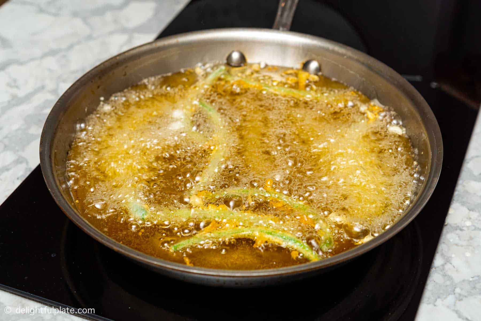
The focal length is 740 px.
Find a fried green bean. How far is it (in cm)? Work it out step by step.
Pixel: (253, 236)
Endpoints: (173, 244), (318, 256)
Span in the image = sqrt((318 - 173)^2 + (256 - 244)^2) = 145 px
Real span: about 9.8 cm
Distance = focal length * real span / span in the image = 740 * 9.8 / 145 = 50.0 cm
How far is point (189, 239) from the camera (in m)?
0.504
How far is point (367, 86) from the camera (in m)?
0.630
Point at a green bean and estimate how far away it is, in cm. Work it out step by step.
Pixel: (200, 215)
Endpoints: (130, 210), (278, 218)
Span in the image = sqrt((278 - 130)^2 + (218 - 210)^2) = 148 px
Real span: about 10.4 cm
Distance = focal length * real span / span in the image = 740 * 10.4 / 148 = 52.0 cm
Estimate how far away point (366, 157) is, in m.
0.569
